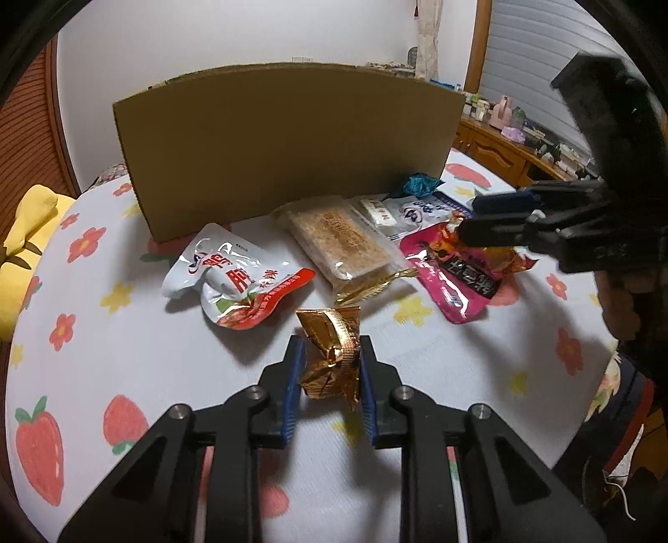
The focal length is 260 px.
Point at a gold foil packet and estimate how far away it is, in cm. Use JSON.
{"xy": [332, 331], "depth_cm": 11.4}
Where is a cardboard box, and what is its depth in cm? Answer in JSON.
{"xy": [221, 145], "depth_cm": 14.5}
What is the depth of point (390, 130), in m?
0.191
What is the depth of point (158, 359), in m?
0.117
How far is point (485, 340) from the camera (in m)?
0.146
